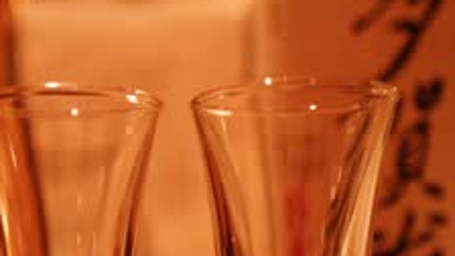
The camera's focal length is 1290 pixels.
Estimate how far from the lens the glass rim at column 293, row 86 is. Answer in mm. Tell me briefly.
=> About 418 mm from the camera.
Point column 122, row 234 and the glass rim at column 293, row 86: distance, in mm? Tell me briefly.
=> My estimate is 74 mm.
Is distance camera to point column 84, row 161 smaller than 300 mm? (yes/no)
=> no
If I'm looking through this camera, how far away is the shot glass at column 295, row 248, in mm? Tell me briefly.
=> Its depth is about 423 mm.
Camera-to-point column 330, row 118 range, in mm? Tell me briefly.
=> I'd say 417 mm.
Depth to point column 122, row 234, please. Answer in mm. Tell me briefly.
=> Looks like 430 mm.
